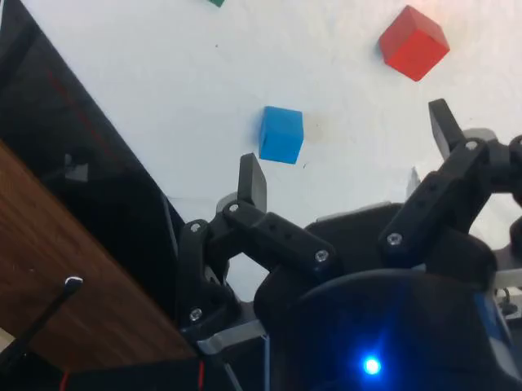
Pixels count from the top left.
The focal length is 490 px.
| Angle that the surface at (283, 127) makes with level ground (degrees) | 88 |
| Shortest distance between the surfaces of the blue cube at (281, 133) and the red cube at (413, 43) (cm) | 13.0 |
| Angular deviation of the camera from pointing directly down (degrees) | 50 |
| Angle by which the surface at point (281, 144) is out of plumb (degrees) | 85 |
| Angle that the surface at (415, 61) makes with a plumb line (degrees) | 90 |
